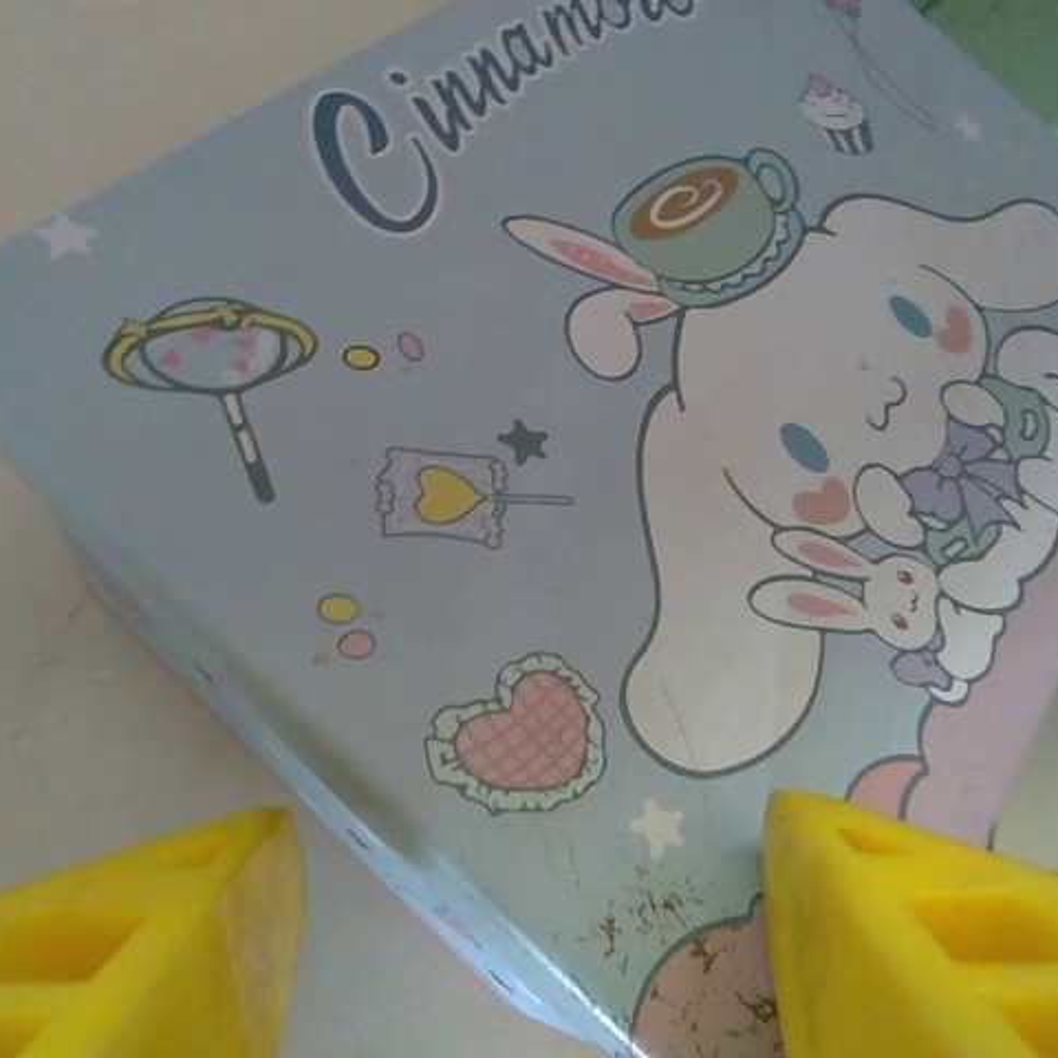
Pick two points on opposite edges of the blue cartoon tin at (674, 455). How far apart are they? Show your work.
Real span: about 12.4 cm
Edges: (304, 85), (1007, 788)
Span in the image = sqrt((1007 - 304)^2 + (788 - 85)^2) = 994 px
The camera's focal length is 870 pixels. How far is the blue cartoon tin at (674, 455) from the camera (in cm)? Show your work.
Depth = focal length * real span / span in the image = 870 * 12.4 / 994 = 10.9 cm
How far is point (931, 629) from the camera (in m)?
0.110
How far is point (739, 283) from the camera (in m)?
0.120
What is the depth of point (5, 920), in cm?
6.9
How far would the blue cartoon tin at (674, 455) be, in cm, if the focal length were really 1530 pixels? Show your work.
Depth = focal length * real span / span in the image = 1530 * 12.4 / 994 = 19.1 cm
